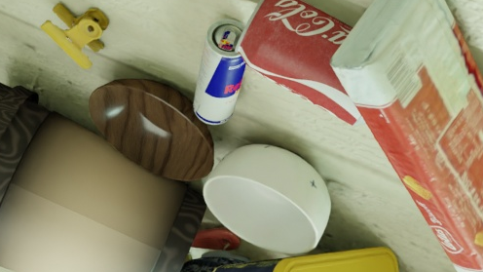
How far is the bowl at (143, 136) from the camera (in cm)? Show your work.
Endpoints: (93, 90), (212, 169)
Real size: about 12.1 cm
Size in the image = sqrt((212 - 93)^2 + (169 - 90)^2) = 143 px
Focal length: about 890 px
Distance = focal length * real size / size in the image = 890 * 12.1 / 143 = 75.3 cm
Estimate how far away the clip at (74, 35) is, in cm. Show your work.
Endpoints: (53, 10), (104, 44)
Real size: about 5.0 cm
Size in the image = sqrt((104 - 53)^2 + (44 - 10)^2) = 61 px
Distance = focal length * real size / size in the image = 890 * 5.0 / 61 = 73.0 cm
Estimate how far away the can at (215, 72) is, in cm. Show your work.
Endpoints: (233, 19), (210, 124)
Real size: about 7.9 cm
Size in the image = sqrt((233 - 210)^2 + (124 - 19)^2) = 107 px
Distance = focal length * real size / size in the image = 890 * 7.9 / 107 = 65.7 cm
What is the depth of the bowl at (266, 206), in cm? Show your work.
Endpoints: (203, 196), (330, 197)
Real size: about 10.6 cm
Size in the image = sqrt((330 - 203)^2 + (197 - 196)^2) = 127 px
Distance = focal length * real size / size in the image = 890 * 10.6 / 127 = 74.3 cm
